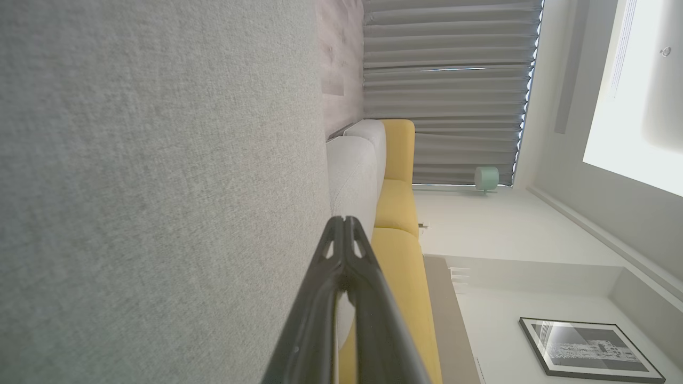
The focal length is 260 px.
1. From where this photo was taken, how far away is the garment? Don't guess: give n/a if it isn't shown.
n/a
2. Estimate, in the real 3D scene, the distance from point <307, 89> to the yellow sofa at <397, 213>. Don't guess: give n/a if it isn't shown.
It's about 171 centimeters.
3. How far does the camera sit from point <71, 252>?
Point <71, 252> sits about 9 centimeters away.
